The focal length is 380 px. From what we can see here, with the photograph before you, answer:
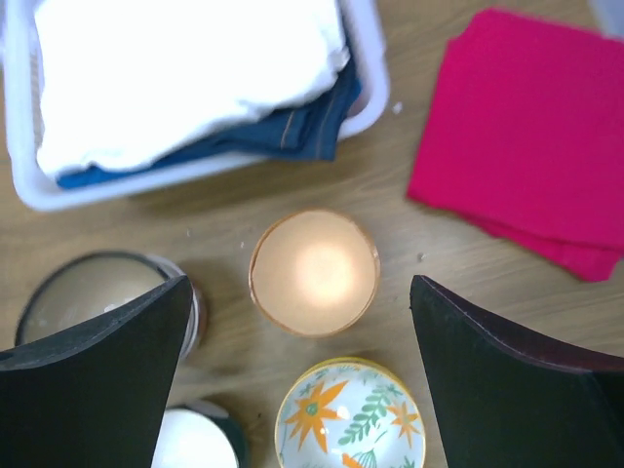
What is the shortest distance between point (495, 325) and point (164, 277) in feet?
0.907

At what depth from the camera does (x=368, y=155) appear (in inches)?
16.11

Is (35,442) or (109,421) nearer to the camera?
(35,442)

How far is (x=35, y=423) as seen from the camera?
67 mm

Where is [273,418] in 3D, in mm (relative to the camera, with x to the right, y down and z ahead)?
(-41, 182, 380)

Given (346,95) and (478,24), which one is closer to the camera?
(346,95)

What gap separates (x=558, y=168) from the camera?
0.358m

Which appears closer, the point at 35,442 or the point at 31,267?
the point at 35,442

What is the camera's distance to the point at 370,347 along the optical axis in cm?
37.7

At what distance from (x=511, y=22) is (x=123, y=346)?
447mm

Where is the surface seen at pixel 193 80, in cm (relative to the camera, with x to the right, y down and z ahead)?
(-9.9, -12.7, 31.0)

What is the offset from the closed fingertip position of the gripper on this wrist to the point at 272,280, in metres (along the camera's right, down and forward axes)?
(-0.034, 0.022, 0.214)

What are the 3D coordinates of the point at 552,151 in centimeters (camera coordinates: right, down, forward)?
(22.6, -8.0, 36.1)

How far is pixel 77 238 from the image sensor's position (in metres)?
0.447

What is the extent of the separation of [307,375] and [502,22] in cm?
38.9

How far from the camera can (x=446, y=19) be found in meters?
0.422

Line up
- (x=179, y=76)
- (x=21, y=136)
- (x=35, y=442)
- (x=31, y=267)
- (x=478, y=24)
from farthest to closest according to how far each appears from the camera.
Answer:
(x=31, y=267)
(x=478, y=24)
(x=21, y=136)
(x=179, y=76)
(x=35, y=442)

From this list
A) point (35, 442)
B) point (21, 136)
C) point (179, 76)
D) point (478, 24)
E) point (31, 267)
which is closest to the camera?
point (35, 442)

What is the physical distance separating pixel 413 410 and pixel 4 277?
484 mm

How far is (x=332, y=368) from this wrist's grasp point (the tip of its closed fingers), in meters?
0.188

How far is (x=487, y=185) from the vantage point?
1.193 feet

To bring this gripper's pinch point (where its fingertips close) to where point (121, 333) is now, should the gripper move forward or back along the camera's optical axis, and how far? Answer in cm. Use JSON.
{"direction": "back", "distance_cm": 5.3}

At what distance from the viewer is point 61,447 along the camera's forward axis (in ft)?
0.244

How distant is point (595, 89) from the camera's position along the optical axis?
0.362 meters

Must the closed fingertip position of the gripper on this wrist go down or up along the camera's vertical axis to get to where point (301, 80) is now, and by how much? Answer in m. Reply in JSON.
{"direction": "up", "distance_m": 0.141}

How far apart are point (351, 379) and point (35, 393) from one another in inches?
12.04

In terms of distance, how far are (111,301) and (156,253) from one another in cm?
11.0
